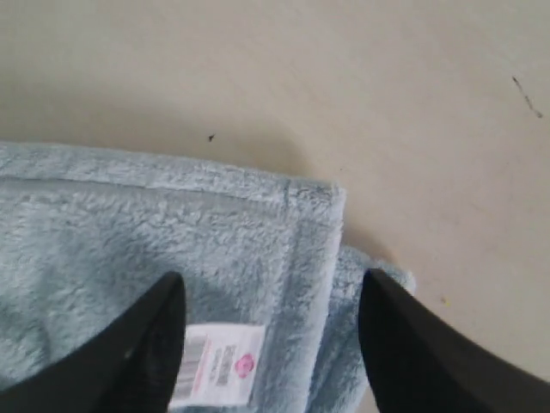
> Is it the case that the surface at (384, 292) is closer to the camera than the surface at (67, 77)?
yep
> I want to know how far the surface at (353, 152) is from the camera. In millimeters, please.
194
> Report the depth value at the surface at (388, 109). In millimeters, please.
194
